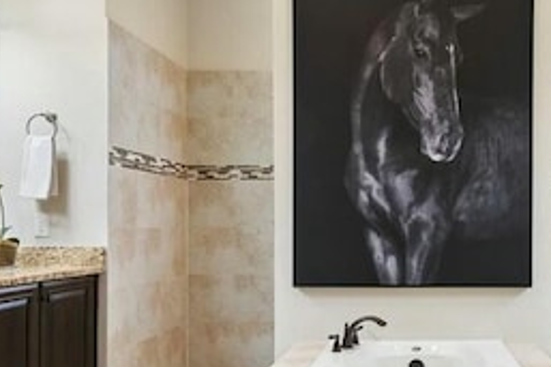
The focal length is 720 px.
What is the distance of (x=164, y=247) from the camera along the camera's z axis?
4647 millimetres

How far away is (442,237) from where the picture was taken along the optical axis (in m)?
3.63

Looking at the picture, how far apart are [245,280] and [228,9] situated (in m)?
1.85

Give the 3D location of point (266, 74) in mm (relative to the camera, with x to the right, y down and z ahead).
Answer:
(-31, -735, 5047)

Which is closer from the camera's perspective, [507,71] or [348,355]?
[348,355]

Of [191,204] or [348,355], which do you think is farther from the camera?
[191,204]

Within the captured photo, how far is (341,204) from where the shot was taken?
373 cm

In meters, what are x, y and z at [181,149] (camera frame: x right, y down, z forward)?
(-0.60, -0.22, 5.03)

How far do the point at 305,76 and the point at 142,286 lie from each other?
1.54 meters

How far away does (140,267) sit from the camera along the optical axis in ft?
14.0

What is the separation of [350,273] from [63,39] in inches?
75.4

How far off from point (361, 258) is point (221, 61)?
2.03 m

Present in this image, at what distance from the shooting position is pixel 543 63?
3616 millimetres

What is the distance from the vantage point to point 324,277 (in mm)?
3732

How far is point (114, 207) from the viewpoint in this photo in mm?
3986

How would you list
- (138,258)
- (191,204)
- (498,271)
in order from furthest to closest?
(191,204) > (138,258) > (498,271)

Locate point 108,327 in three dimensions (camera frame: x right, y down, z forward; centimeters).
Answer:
(-83, 75, 387)

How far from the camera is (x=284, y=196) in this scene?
3.81 metres

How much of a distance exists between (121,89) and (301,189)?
114cm

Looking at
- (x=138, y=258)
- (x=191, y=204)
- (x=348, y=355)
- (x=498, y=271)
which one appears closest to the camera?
(x=348, y=355)

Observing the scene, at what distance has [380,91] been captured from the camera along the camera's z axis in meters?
3.73

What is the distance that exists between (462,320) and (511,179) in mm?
785

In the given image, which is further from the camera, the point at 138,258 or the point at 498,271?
the point at 138,258
